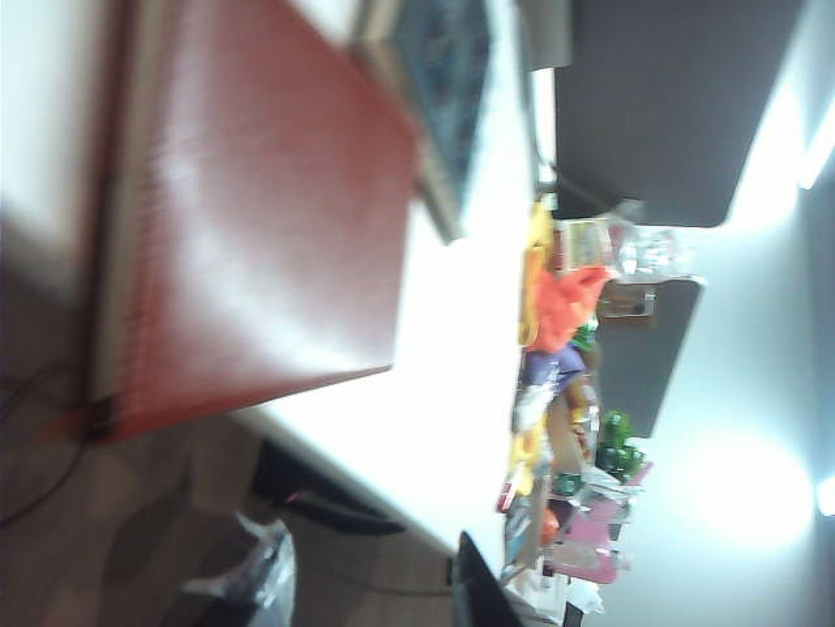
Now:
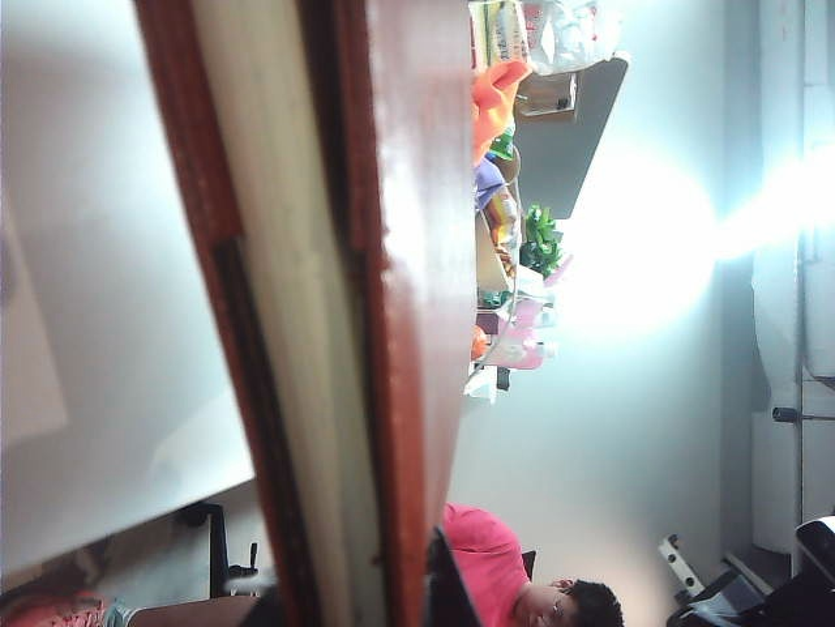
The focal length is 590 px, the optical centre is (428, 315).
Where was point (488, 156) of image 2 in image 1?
[571, 344]
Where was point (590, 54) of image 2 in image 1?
[666, 271]
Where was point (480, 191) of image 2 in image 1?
[561, 374]
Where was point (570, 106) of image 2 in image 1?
[646, 312]
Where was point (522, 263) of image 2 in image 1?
[599, 465]
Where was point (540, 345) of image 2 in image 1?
[615, 554]
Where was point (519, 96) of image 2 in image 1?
[603, 300]
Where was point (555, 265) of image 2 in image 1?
[633, 472]
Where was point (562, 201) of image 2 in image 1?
[644, 417]
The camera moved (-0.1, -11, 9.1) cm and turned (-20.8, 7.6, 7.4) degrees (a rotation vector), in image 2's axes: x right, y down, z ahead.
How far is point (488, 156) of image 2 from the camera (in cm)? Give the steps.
In image 1: (571, 344)
Lens distortion: small
With the camera's turn undone = (571, 344) rotated by (20.8, -7.6, -7.4) degrees = (483, 111)
Shift in y = 111 - 156 = -45 px
Pixels from centre = 111 - 315 = -204 px
Depth = (focal length · move down - pixels from centre · move ahead) / shift = (590 · (-11) - (-204) · 9.1) / (-45) = (-6490 - (-1856.4)) / (-45) = -4633.6 / (-45) = 103.0 cm
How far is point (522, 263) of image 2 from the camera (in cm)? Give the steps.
In image 1: (599, 465)
Lens distortion: small
With the camera's turn undone = (599, 465) rotated by (20.8, -7.6, -7.4) degrees = (517, 229)
Shift in y = 229 - 263 = -34 px
Pixels from centre = 229 - 315 = -86 px
Depth = (focal length · move down - pixels from centre · move ahead) / shift = (590 · (-11) - (-86) · 9.1) / (-34) = (-6490 - (-782.6)) / (-34) = -5707.4 / (-34) = 167.9 cm
